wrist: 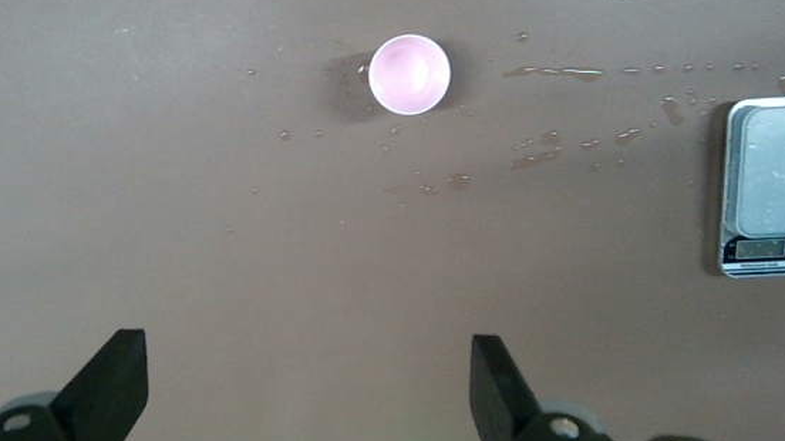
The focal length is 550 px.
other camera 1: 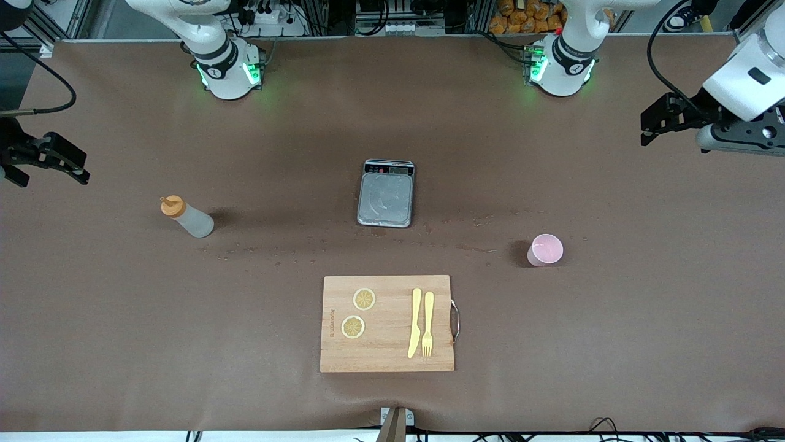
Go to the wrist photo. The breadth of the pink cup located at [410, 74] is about 3.4 in.
